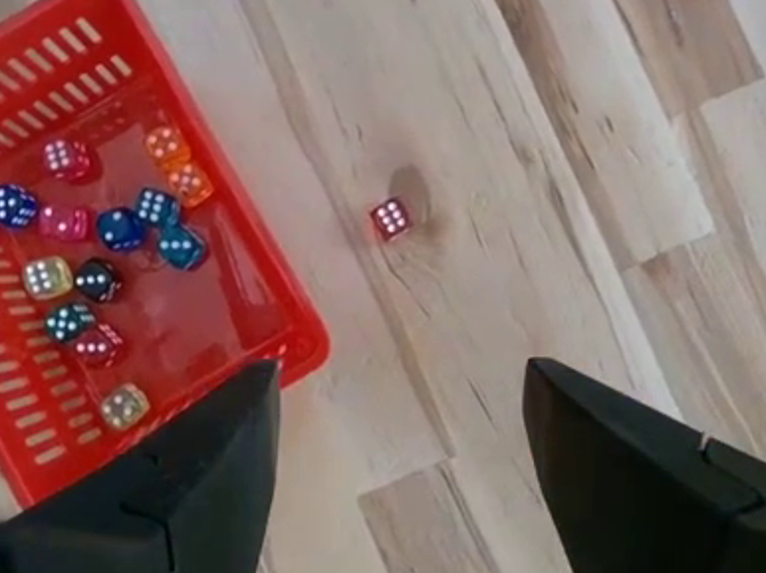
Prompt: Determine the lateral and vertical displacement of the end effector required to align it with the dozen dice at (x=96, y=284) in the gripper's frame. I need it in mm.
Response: left by 110 millimeters, then down by 38 millimeters

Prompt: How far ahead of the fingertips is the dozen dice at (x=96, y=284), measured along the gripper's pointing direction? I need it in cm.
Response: 13.9 centimeters

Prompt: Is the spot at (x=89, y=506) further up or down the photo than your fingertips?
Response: down

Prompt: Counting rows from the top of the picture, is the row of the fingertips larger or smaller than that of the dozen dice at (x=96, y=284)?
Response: larger

